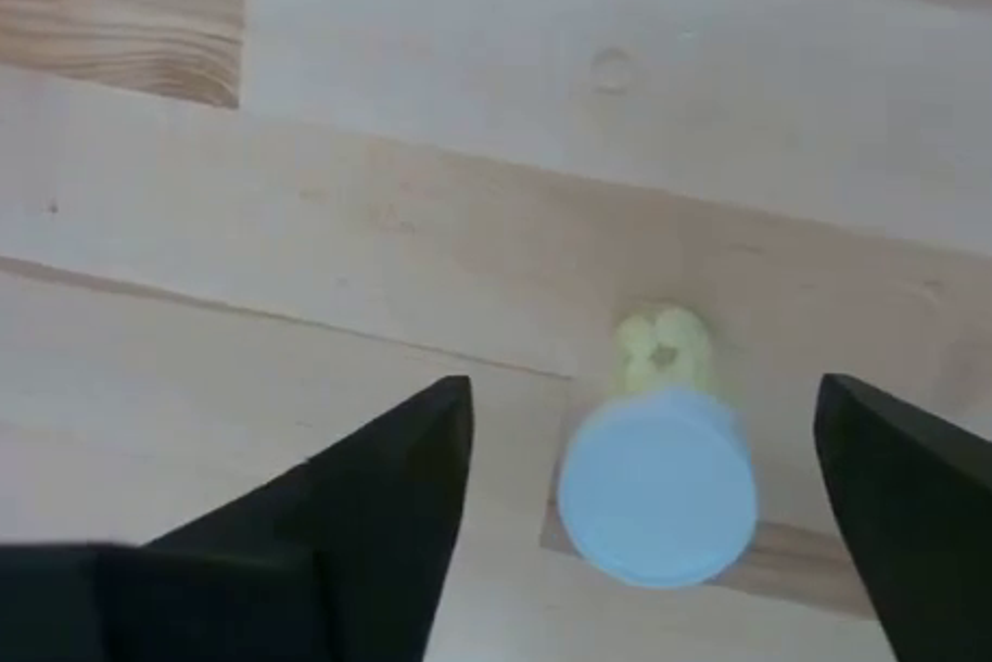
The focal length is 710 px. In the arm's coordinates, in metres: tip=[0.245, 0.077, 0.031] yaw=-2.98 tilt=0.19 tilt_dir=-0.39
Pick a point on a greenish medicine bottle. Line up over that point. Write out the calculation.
Greenish medicine bottle: pixel (658, 489)
Where the gripper would land: (648, 405)
Offset right in the image ≈ 0.003 m
Offset up in the image ≈ -0.005 m
Image right, in the arm's axes = (cos(yaw), sin(yaw)) = (cos(-2.98), sin(-2.98)) = (-0.987, -0.161)
Image up, in the arm's axes = (-sin(yaw), cos(yaw)) = (0.161, -0.987)
Move = offset right × image right + offset up × image up = 0.003 × (-0.987, -0.161) + (-0.005) × (0.161, -0.987) = (-0.004, 0.004) m
New position = tip + move = (0.245, 0.077) + (-0.004, 0.004) = (0.241, 0.081) m
Distance to move = √((-0.004)² + 0.004²) = 0.006 m
Lined up before moving (within 0.02 m)? 0.006 < 0.02, so yes
